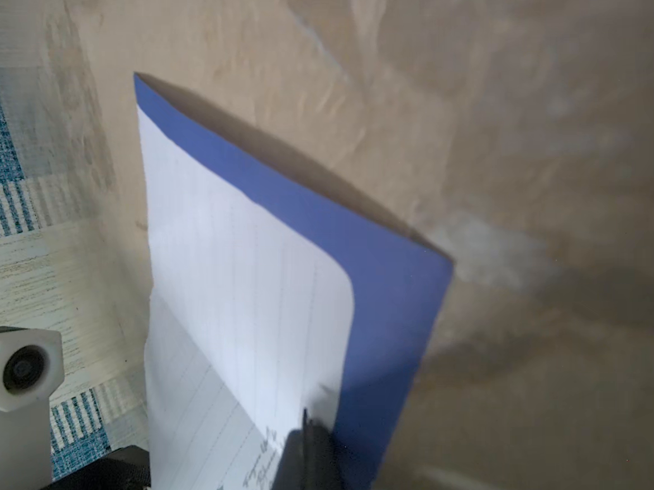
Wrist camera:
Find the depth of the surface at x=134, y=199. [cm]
About 15.5 cm.
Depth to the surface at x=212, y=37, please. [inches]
It's about 3.3 in away.
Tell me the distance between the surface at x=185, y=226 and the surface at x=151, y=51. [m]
My estimate is 0.050 m.
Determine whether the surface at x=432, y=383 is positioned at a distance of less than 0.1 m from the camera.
Yes.
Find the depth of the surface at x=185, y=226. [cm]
The surface at x=185, y=226 sits about 12.2 cm away.
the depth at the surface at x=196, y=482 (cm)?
It's roughly 14.2 cm from the lens.
